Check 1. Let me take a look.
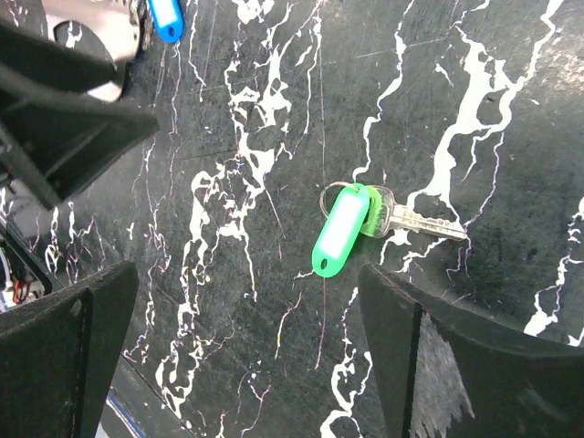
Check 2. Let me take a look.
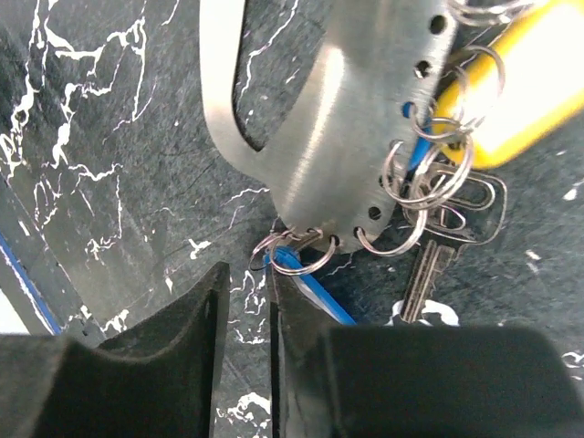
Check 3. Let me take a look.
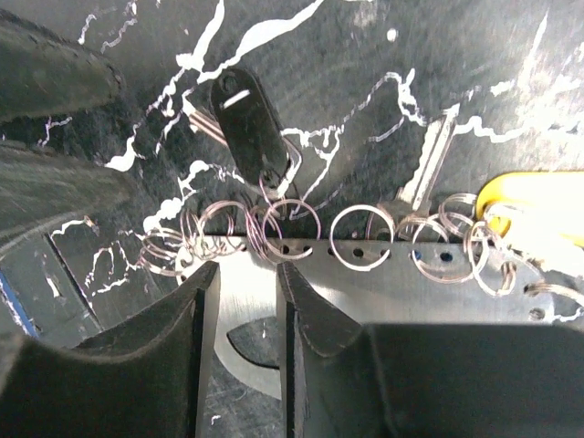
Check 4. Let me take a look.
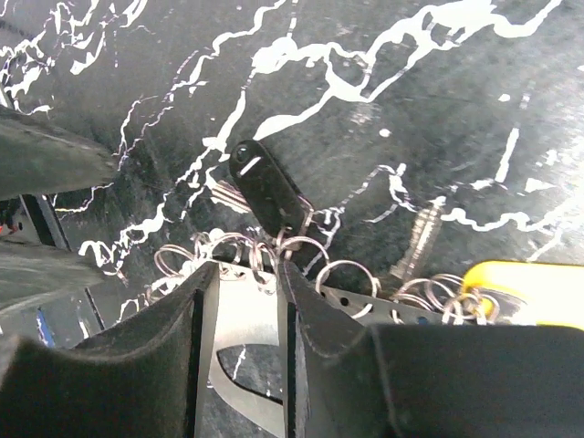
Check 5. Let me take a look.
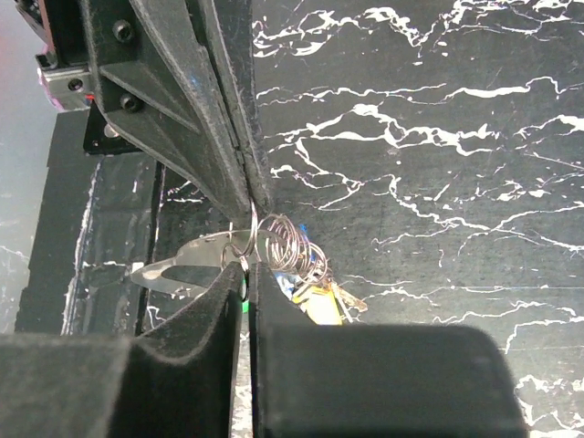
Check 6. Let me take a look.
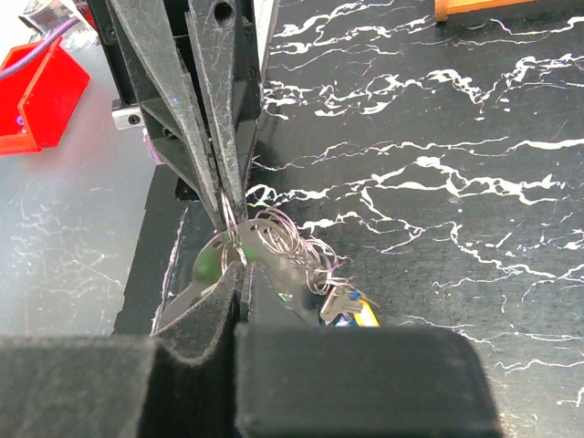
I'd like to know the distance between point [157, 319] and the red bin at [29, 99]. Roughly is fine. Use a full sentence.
A string stretched from point [157, 319] to the red bin at [29, 99] would measure 394 millimetres.
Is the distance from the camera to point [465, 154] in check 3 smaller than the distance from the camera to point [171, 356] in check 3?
nope
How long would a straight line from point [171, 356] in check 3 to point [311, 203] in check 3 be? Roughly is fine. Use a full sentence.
Between point [171, 356] in check 3 and point [311, 203] in check 3, the distance is 96 millimetres.
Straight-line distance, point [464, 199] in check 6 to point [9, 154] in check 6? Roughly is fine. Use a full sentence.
The Euclidean distance from point [464, 199] in check 6 to point [9, 154] in check 6 measures 688 millimetres.
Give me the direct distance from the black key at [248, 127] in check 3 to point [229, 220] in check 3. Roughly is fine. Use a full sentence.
Going straight from the black key at [248, 127] in check 3 to point [229, 220] in check 3 covers 41 millimetres.
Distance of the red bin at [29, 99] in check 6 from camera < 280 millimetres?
nope
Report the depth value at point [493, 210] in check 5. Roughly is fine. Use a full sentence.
The distance between the camera and point [493, 210] in check 5 comes out to 303 millimetres.
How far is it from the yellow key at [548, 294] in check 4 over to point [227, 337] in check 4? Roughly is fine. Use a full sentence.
The distance separating the yellow key at [548, 294] in check 4 and point [227, 337] in check 4 is roughly 137 millimetres.
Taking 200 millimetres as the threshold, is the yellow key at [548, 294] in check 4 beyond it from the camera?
nope
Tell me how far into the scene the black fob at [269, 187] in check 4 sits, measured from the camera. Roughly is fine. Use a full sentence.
The black fob at [269, 187] in check 4 is at a depth of 174 millimetres.
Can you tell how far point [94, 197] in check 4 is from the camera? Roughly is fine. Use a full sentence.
As far as I can tell, point [94, 197] in check 4 is 233 millimetres from the camera.
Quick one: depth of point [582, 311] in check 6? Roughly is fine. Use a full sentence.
Point [582, 311] in check 6 lies at roughly 286 millimetres from the camera.
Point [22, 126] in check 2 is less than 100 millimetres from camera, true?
nope
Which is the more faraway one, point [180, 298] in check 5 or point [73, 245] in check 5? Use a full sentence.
Of point [180, 298] in check 5 and point [73, 245] in check 5, the more remote from the camera is point [73, 245] in check 5.
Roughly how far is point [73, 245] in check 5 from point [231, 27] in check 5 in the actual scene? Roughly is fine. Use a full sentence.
Point [231, 27] in check 5 lies at a distance from point [73, 245] in check 5 of about 300 millimetres.
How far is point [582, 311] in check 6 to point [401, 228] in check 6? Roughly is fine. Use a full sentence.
Measured point to point, point [582, 311] in check 6 and point [401, 228] in check 6 are 138 millimetres apart.
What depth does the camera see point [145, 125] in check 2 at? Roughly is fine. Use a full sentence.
Looking through the camera, point [145, 125] in check 2 is about 166 millimetres away.
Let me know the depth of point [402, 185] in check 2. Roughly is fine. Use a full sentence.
Measured from the camera, point [402, 185] in check 2 is 115 millimetres away.
